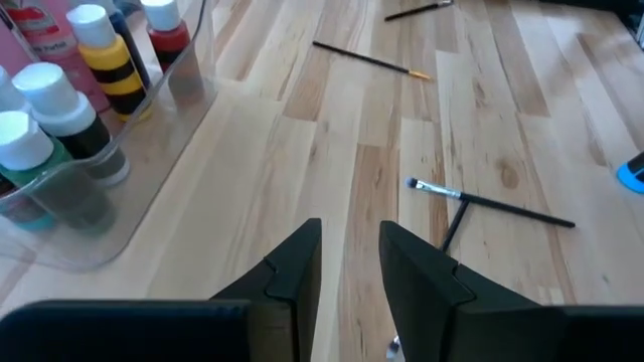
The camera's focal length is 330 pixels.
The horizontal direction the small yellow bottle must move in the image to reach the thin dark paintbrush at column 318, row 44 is right.
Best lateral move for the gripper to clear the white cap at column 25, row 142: right.
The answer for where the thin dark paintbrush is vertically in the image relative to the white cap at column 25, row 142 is up.
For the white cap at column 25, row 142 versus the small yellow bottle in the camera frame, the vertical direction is down.
